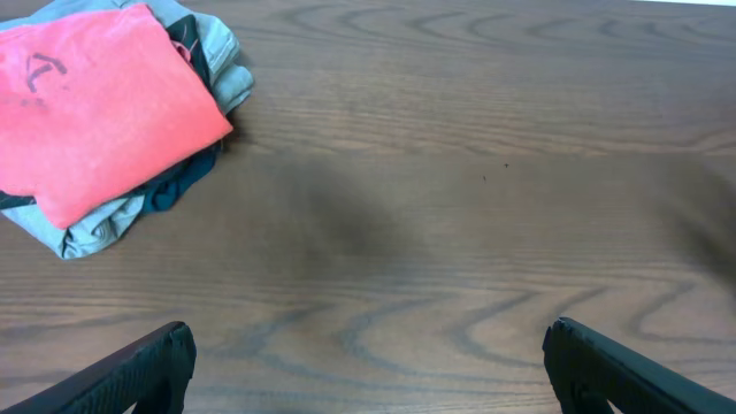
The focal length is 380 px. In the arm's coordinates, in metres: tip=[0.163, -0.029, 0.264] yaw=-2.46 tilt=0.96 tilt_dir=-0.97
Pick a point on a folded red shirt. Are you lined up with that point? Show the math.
Folded red shirt: at (99, 104)
Where the gripper would land if lowered vertically: (330, 389)
Offset right in the picture ≈ -0.211 m
Offset up in the picture ≈ 0.207 m
Picture right, in the arm's axes = (cos(yaw), sin(yaw)) = (cos(-2.46), sin(-2.46)) = (-0.777, -0.630)
Picture up, in the arm's axes = (-sin(yaw), cos(yaw)) = (0.630, -0.777)
Move = offset right · picture right + offset up · picture up = -0.211 · (-0.777, -0.630) + 0.207 · (0.630, -0.777) = (0.294, -0.028) m
New position = tip + move = (0.163, -0.029) + (0.294, -0.028) = (0.457, -0.057) m
Distance to move = √(0.294² + (-0.028)²) = 0.295 m
Lined up (within 0.02 m)? 0.295 ≥ 0.02, so no
